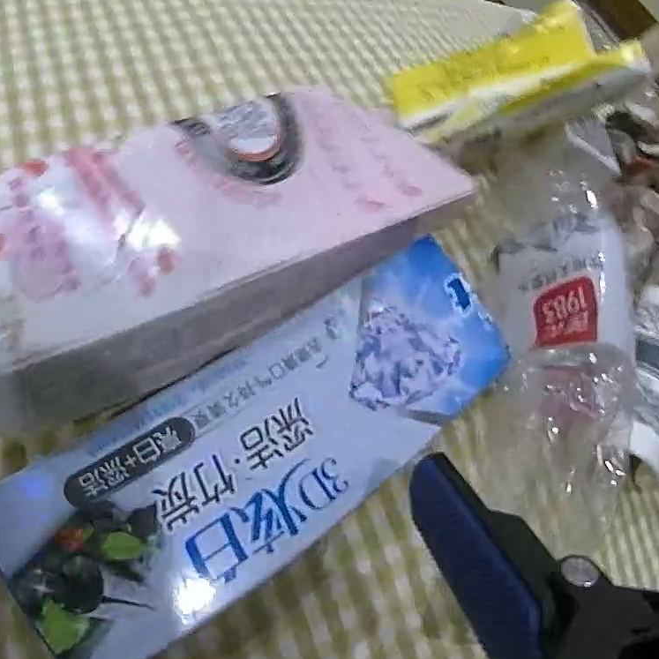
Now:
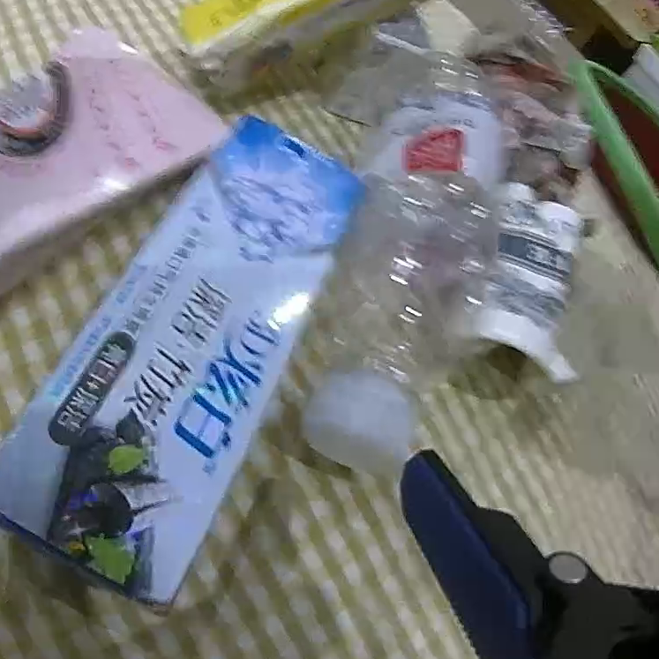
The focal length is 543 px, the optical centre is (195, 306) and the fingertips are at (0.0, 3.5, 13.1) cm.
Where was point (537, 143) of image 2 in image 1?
out of view
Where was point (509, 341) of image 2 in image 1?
[632, 450]
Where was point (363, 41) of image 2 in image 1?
[550, 135]
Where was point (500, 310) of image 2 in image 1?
[629, 420]
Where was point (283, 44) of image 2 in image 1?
[496, 132]
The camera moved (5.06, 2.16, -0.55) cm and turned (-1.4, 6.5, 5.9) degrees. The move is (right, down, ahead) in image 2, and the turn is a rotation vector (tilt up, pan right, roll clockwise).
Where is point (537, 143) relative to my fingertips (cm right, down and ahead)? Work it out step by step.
Same point in image 1: out of view, so can't triangulate
Depth by eye ≈ 19.4 cm
Right of the camera ≈ 14.9 cm
Down from the camera ≈ -7.1 cm
From the fingertips = (right, down, depth) - fingertips = (14.9, -7.1, 19.4) - (0.0, 3.5, 13.1) = (14.9, -10.6, 6.3) cm
Would the fingertips close on that exact spot? no
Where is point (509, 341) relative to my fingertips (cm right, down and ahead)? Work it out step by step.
Same point in image 1: (632, 450)
Lens distortion: too large to triangulate
Depth by eye ≈ 16.1 cm
Right of the camera ≈ 10.6 cm
Down from the camera ≈ 1.2 cm
From the fingertips = (right, down, depth) - fingertips = (10.6, 1.2, 16.1) - (0.0, 3.5, 13.1) = (10.6, -2.3, 3.0) cm
Would the fingertips close on that exact spot? no
